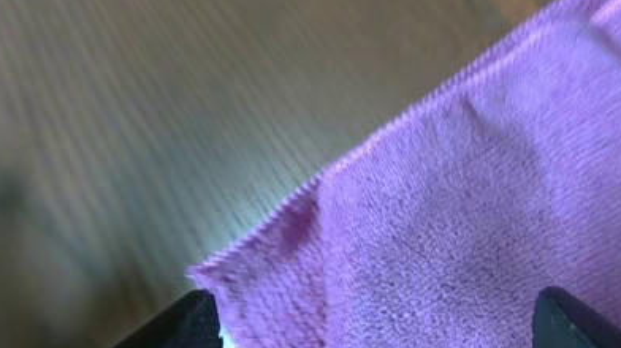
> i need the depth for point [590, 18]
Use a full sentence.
The distance between the lens and point [590, 18] is 0.163 meters.
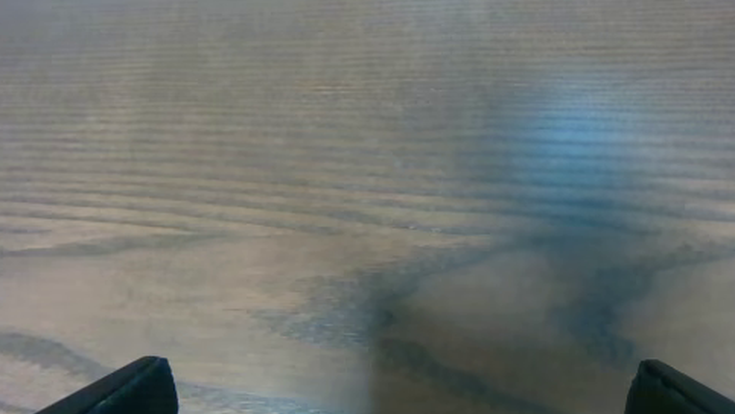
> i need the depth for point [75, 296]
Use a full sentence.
The distance between the lens and point [75, 296] is 0.229 meters.
